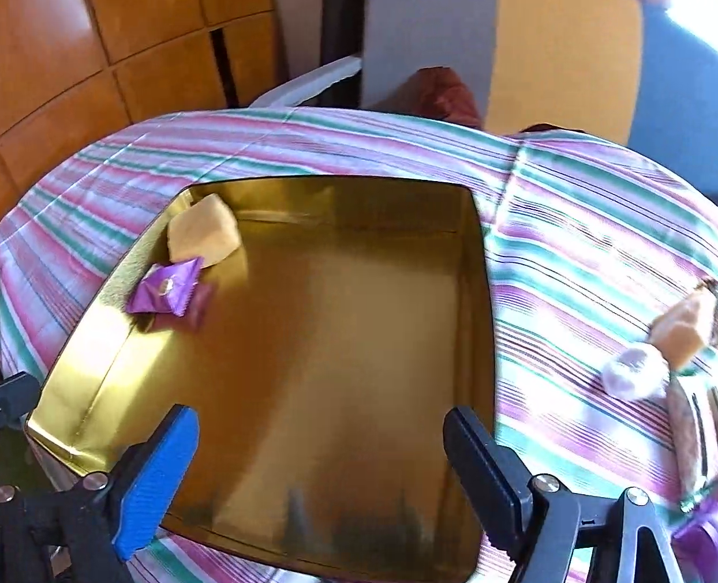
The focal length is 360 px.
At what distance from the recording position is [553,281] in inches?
10.78

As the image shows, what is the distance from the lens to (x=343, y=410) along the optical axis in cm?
20.9

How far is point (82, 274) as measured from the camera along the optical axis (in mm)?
313

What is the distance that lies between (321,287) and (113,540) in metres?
0.237

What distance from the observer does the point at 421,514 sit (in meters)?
0.164

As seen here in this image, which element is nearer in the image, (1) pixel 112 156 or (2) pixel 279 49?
(1) pixel 112 156

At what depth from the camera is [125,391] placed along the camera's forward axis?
0.716 feet

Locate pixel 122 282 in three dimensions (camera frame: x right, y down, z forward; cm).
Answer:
(-19.2, -0.9, 24.5)

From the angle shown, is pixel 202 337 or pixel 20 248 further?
pixel 20 248

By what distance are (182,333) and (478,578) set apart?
26.6cm

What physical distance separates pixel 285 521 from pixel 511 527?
147 mm

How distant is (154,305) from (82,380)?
87mm

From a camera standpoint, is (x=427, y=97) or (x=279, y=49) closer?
(x=427, y=97)

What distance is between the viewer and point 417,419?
0.202 meters

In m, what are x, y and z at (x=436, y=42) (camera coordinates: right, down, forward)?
(0.220, -0.651, 0.750)

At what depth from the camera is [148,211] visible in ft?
1.252

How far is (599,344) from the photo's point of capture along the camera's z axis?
233 mm

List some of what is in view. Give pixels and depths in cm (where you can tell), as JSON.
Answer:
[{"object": "purple packet", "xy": [709, 529]}, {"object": "gold tray", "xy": [487, 310], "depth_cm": 19.7}]
